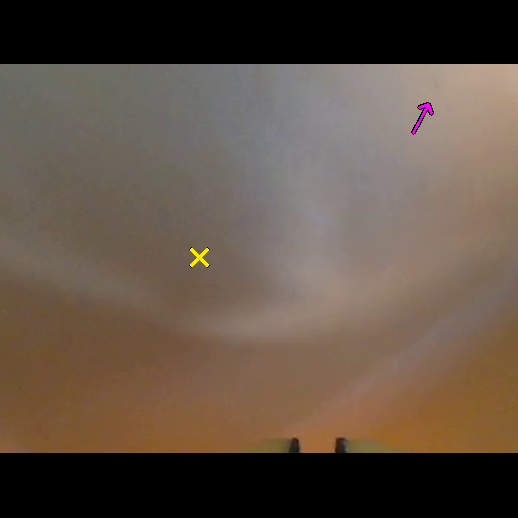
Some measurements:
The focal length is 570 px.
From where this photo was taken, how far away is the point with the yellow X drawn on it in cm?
11.2 cm.

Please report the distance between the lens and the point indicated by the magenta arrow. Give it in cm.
11.4 cm.

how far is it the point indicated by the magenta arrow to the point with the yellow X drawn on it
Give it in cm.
5.6 cm.

